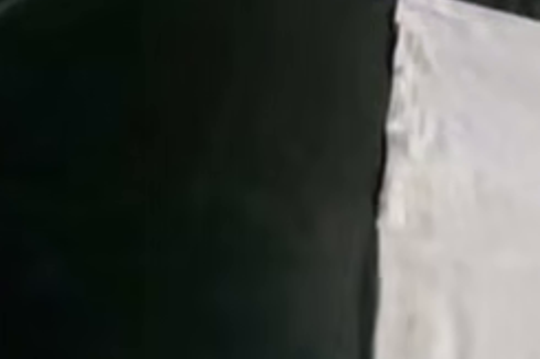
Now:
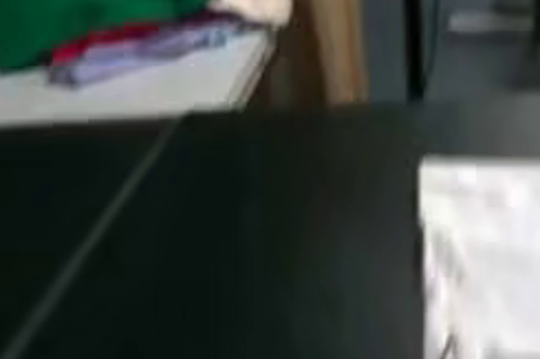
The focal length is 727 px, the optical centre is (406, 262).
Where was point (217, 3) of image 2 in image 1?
out of view
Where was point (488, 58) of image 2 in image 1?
hidden
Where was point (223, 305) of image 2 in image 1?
[105, 144]
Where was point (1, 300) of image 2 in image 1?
out of view
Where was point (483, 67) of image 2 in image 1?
hidden
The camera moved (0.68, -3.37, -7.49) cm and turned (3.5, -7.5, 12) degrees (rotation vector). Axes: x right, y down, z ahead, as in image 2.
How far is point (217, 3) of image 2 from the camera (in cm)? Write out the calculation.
In image 1: out of view, so can't triangulate
Depth by eye: about 88.5 cm
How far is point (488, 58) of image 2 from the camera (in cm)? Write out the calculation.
In image 1: hidden, so can't triangulate
Depth by eye: about 325.7 cm
